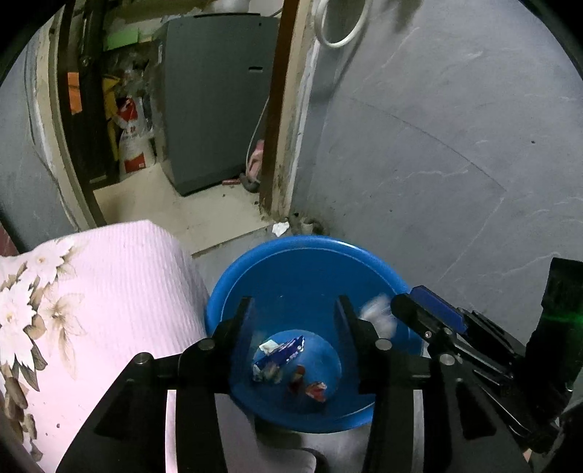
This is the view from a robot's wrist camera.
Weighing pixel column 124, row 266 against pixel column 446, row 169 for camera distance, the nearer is pixel column 124, row 266.
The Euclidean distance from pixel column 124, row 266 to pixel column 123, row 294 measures 0.029 m.
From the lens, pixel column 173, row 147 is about 0.796 m away.
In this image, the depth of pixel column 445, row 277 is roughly 0.527 m.
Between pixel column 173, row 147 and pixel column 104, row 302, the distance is 0.899 m.
